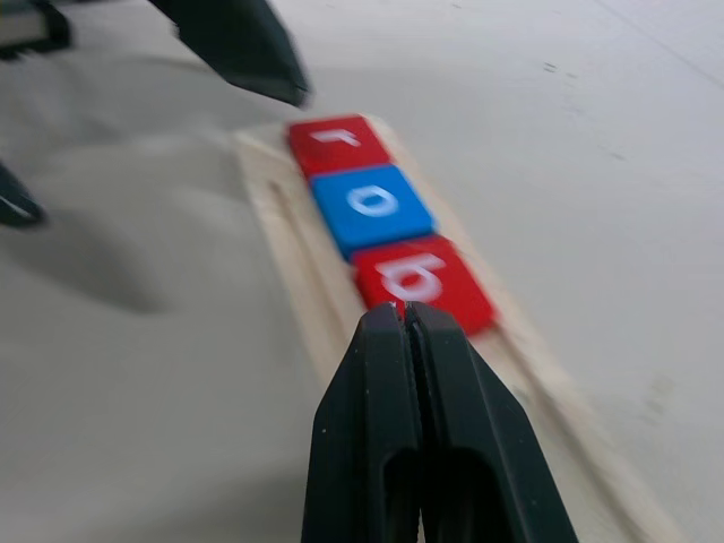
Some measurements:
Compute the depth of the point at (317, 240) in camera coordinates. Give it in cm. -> 13.5 centimetres
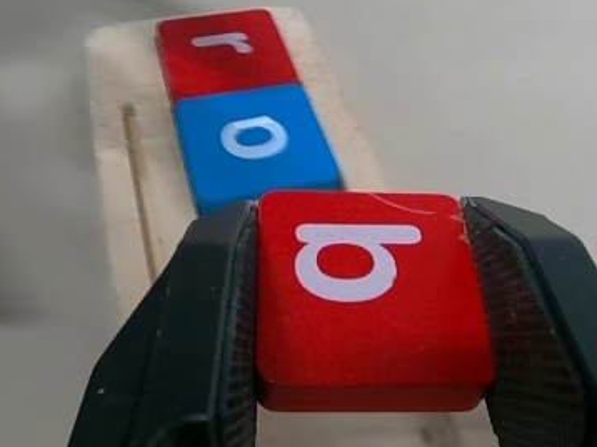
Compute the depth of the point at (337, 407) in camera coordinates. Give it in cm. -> 8.3 centimetres
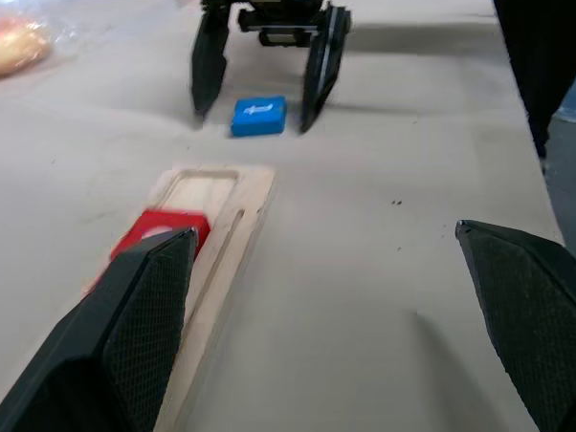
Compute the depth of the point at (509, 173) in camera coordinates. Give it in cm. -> 16.9 centimetres
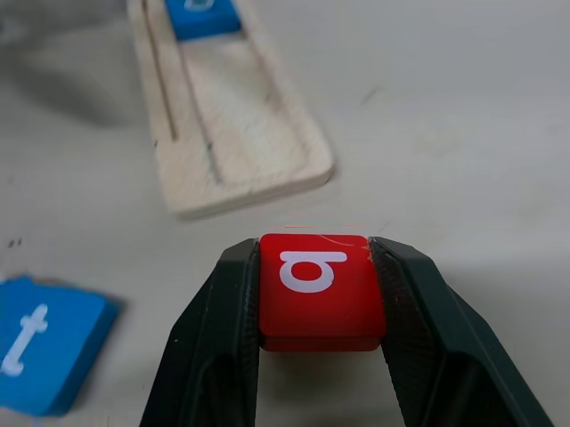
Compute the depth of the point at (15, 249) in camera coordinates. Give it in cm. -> 11.6 centimetres
